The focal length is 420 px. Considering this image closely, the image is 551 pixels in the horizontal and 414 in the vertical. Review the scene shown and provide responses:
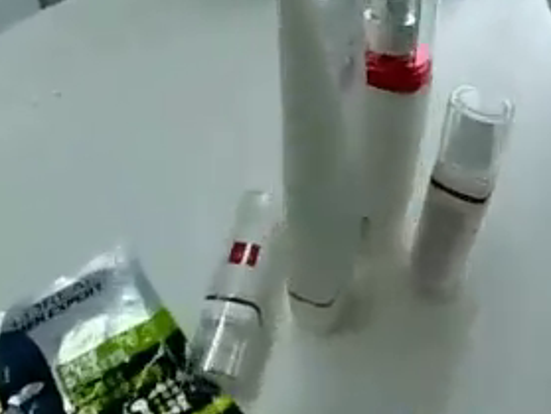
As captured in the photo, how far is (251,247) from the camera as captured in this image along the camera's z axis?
225mm

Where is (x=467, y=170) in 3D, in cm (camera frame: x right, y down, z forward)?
(8.1, -1.7, 16.4)

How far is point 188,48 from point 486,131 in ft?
1.494

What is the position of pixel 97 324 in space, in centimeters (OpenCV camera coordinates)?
(-10.3, 6.7, 22.1)

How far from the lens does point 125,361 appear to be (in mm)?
204

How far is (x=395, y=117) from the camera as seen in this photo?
17.2 cm

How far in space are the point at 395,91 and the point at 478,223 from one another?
7.4 cm

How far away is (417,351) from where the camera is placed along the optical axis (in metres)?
0.205

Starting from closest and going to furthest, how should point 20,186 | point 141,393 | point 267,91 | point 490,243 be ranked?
point 141,393
point 490,243
point 20,186
point 267,91

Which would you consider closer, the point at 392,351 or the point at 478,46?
the point at 392,351

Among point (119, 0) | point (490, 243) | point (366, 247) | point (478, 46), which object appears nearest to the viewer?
point (366, 247)

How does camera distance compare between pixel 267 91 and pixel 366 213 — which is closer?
pixel 366 213

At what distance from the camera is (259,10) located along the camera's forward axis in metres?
0.625

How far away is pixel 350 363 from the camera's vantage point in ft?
0.665

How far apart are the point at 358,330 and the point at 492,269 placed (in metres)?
0.102

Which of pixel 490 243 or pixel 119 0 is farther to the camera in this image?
pixel 119 0

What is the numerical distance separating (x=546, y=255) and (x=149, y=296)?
26.5cm

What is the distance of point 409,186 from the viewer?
8.20 inches

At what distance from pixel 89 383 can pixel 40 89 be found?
17.51 inches

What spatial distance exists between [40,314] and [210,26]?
491mm

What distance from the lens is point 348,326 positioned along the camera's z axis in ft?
0.719

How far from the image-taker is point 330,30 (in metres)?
0.109

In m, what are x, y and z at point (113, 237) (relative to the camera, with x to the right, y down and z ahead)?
(-0.113, 0.020, 0.277)
